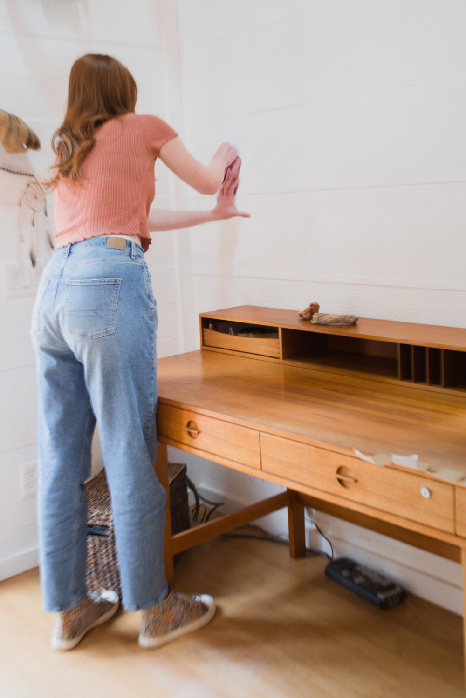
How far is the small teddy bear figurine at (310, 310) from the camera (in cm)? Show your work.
Edge pixels: (300, 318), (318, 303)
Physical size ≈ 7.1 cm
Size in pixels = √((318 - 300)² + (318 - 303)²) = 23 px
Focal length ≈ 580 px
Depth = focal length · physical size / size in pixels = 580 · 7.1 / 23 = 179.0 cm
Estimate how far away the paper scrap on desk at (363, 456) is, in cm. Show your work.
Edge pixels: (353, 451), (374, 462)
Physical size ≈ 4.5 cm
Size in pixels = √((374 - 353)² + (462 - 451)²) = 24 px
Depth = focal length · physical size / size in pixels = 580 · 4.5 / 24 = 108.8 cm
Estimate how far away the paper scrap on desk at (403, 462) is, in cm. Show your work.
Edge pixels: (391, 458), (417, 460)
Physical size ≈ 4.7 cm
Size in pixels = √((417 - 391)² + (460 - 458)²) = 26 px
Depth = focal length · physical size / size in pixels = 580 · 4.7 / 26 = 104.8 cm
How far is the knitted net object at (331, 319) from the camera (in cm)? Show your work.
Edge pixels: (311, 318), (357, 321)
Physical size ≈ 13.3 cm
Size in pixels = √((357 - 311)² + (321 - 318)²) = 46 px
Depth = focal length · physical size / size in pixels = 580 · 13.3 / 46 = 167.7 cm
